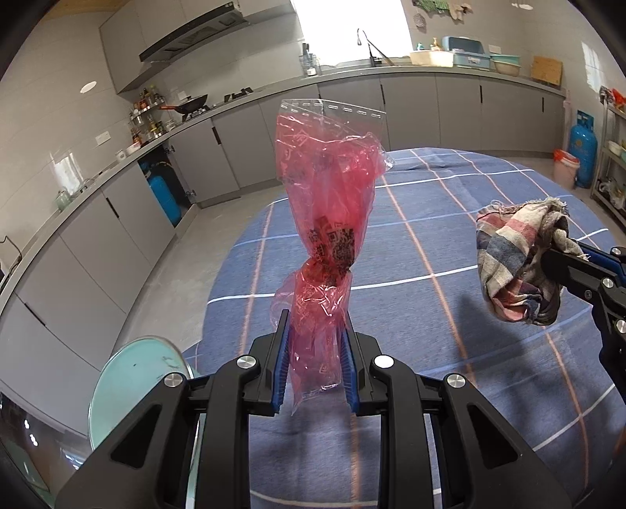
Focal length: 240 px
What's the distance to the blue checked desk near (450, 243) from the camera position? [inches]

9.4 inches

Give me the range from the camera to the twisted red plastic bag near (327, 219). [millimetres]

90 millimetres

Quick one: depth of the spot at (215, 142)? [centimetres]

159.0 centimetres

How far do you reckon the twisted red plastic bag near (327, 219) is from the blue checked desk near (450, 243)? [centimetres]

20.8 centimetres

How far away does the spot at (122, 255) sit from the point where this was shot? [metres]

1.090 metres

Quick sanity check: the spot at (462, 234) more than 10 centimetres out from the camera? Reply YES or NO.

YES

